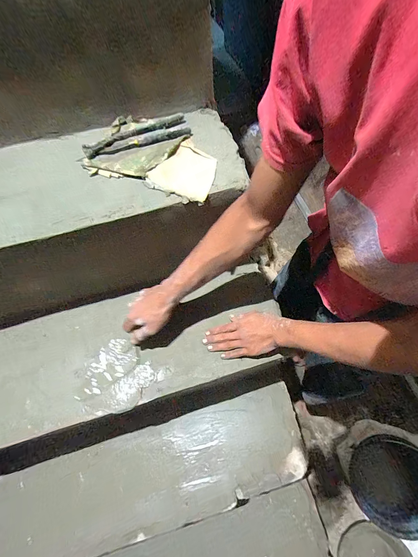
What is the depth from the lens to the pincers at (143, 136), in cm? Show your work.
Edge pixels: (82, 149), (185, 124)
Real span across the view ≈ 22.2 cm
Span in pixels = √((185 - 82)² + (149 - 124)²) = 106 px
Focal length ≈ 250 px
Distance = focal length × real span / span in pixels = 250 × 22.2 / 106 = 52.4 cm
